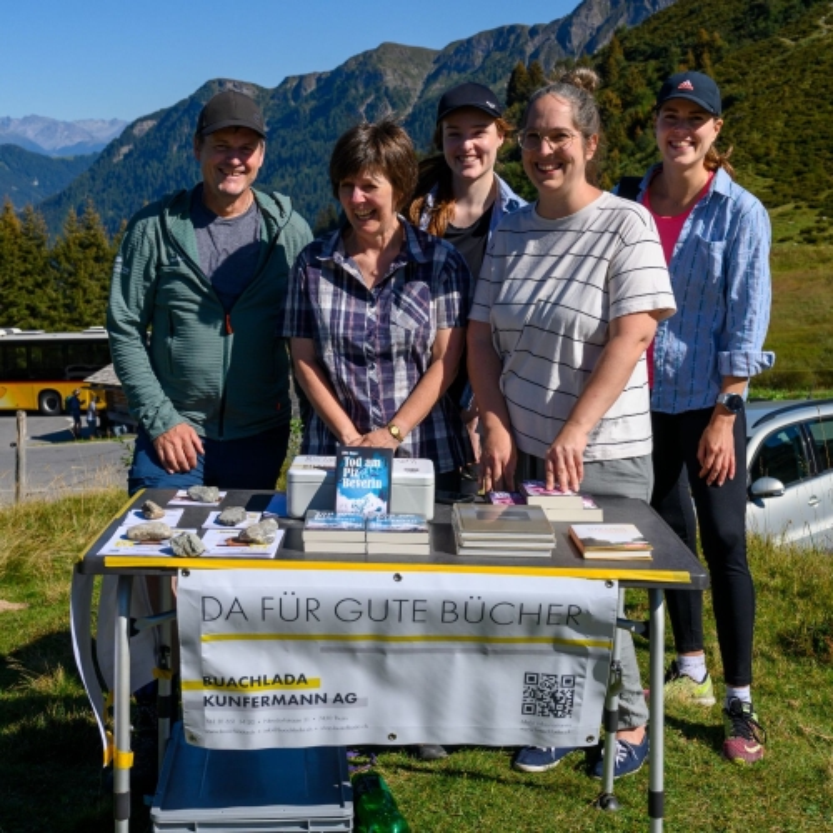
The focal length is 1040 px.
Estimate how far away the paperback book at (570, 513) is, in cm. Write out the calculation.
Endpoints: (543, 509), (601, 509)
Real size ≈ 17.4 cm
Size in the image = 601 - 543 = 58 px
Distance = focal length * real size / size in the image = 1040 * 17.4 / 58 = 312.0 cm
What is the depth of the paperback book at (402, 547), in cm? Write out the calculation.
Endpoints: (366, 546), (430, 546)
Real size ≈ 17.4 cm
Size in the image = 430 - 366 = 64 px
Distance = focal length * real size / size in the image = 1040 * 17.4 / 64 = 282.8 cm
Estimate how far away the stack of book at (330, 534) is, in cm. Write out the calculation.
Endpoints: (302, 532), (366, 532)
Real size ≈ 17.0 cm
Size in the image = 366 - 302 = 64 px
Distance = focal length * real size / size in the image = 1040 * 17.0 / 64 = 276.2 cm
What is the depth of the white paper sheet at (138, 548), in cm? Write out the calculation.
Endpoints: (98, 551), (171, 552)
Real size ≈ 19.4 cm
Size in the image = sqrt((171 - 98)^2 + (552 - 551)^2) = 73 px
Distance = focal length * real size / size in the image = 1040 * 19.4 / 73 = 276.4 cm
